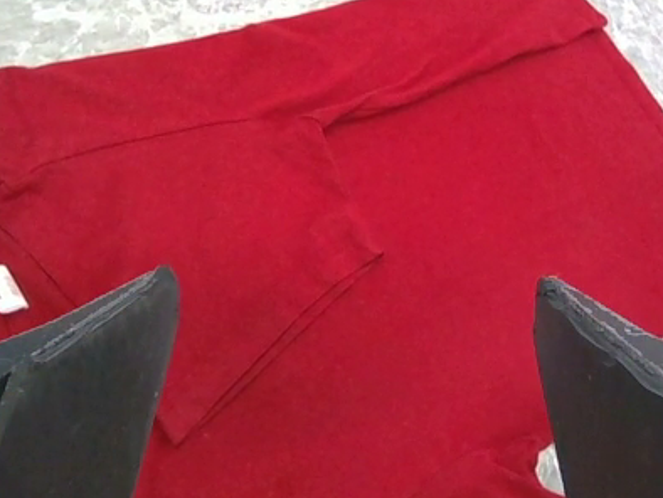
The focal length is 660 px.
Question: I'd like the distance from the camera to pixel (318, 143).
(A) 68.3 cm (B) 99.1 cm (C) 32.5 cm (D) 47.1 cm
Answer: (D) 47.1 cm

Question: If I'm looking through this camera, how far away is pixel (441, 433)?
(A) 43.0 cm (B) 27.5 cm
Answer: (A) 43.0 cm

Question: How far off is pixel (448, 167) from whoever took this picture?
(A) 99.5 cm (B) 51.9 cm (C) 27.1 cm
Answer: (B) 51.9 cm

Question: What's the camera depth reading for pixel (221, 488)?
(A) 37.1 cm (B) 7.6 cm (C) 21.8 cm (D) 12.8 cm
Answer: (A) 37.1 cm

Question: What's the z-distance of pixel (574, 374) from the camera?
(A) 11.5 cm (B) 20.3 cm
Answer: (A) 11.5 cm

